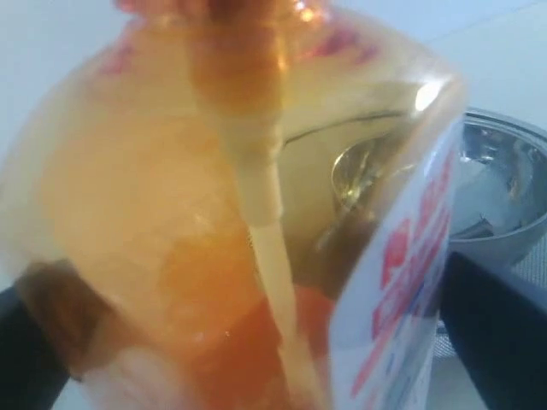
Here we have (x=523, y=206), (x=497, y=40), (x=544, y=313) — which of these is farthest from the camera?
(x=497, y=40)

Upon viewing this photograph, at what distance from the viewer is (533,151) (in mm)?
266

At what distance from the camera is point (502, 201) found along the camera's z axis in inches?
10.44

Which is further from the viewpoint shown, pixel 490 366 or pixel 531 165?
pixel 531 165

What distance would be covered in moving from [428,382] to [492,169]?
147 mm

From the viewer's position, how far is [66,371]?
10.5 centimetres

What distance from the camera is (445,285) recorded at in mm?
116

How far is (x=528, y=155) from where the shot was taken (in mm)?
267

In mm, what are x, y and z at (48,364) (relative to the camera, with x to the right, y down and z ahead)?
(-51, 41, 98)

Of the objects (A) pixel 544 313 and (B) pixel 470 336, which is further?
(B) pixel 470 336

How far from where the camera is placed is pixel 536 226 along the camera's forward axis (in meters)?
0.228

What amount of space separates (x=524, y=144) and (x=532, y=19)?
1.698ft

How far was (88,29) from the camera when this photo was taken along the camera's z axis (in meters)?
0.405

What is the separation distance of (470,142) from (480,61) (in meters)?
0.315

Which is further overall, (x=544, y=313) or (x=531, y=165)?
(x=531, y=165)

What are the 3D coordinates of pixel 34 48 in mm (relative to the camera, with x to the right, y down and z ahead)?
(-216, -126, 388)

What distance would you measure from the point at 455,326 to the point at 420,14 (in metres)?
0.594

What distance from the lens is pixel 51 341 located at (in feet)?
0.326

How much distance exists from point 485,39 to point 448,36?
0.052 meters

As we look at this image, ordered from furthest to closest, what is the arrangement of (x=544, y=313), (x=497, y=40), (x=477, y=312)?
(x=497, y=40) → (x=477, y=312) → (x=544, y=313)

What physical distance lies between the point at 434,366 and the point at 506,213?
10.4 centimetres

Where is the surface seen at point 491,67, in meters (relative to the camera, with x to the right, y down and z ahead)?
(0.276, -0.149, 0.532)

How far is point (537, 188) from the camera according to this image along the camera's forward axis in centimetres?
25.2
